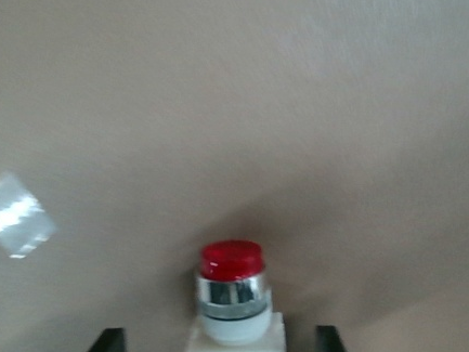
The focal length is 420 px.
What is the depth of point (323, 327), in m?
0.15
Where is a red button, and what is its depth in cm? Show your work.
Position in the image: (229, 261)
Edge pixels: (202, 261), (262, 261)
Size in pixels = 262 - 202 = 60 px
Actual size ≈ 2.2 cm
Distance = focal length × actual size / size in pixels = 420 × 2.2 / 60 = 15.4 cm
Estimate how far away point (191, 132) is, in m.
0.16
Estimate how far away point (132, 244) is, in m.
0.17
